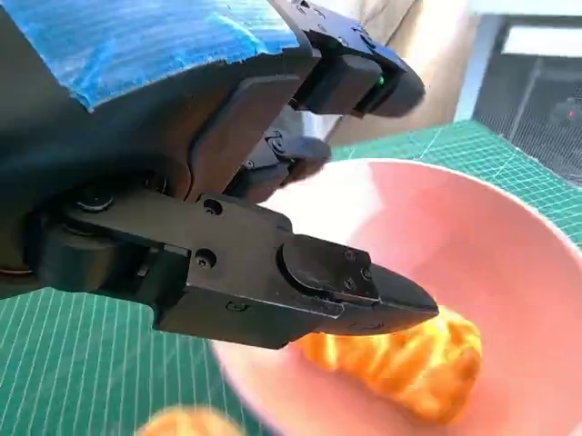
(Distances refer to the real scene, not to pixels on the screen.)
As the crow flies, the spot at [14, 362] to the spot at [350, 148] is 402 mm.
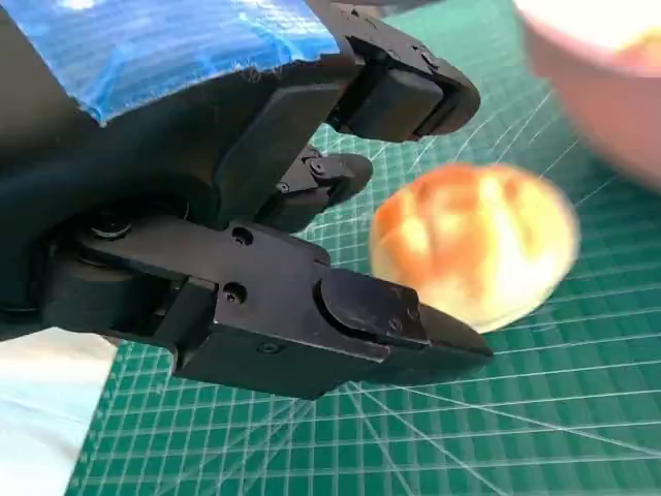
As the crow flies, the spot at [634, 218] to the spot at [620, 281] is 35 mm.
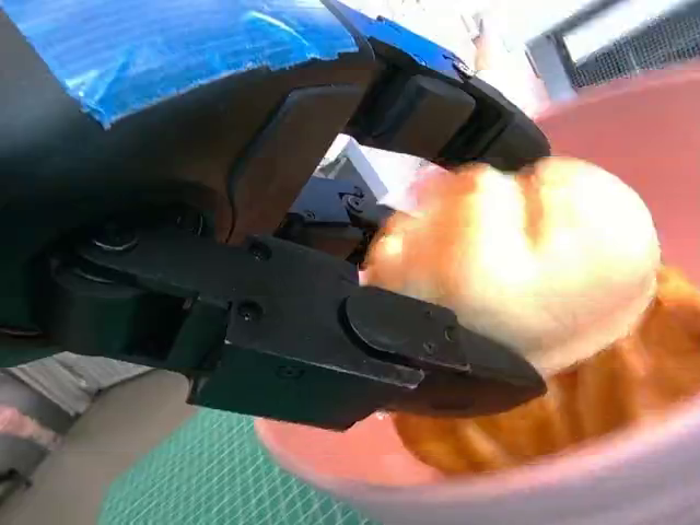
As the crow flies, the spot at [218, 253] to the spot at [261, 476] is 249 mm.
